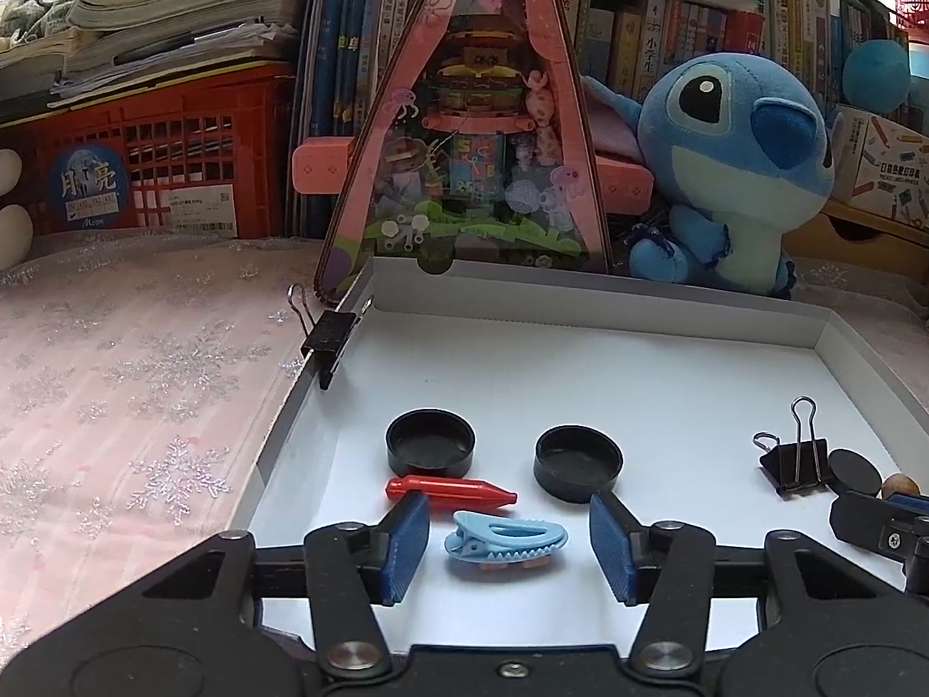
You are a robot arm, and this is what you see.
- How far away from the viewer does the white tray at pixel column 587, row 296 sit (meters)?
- Somewhere near 0.304 m.
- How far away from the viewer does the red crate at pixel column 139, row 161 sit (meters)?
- Somewhere near 0.322 m.
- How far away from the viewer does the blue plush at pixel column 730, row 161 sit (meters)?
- Somewhere near 0.281 m.
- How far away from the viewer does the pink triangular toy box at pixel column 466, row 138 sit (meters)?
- Somewhere near 0.285 m.
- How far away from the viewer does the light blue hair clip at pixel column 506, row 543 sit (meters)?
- Somewhere near 0.160 m.
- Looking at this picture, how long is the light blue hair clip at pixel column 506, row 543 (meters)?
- I'd guess 0.037 m.
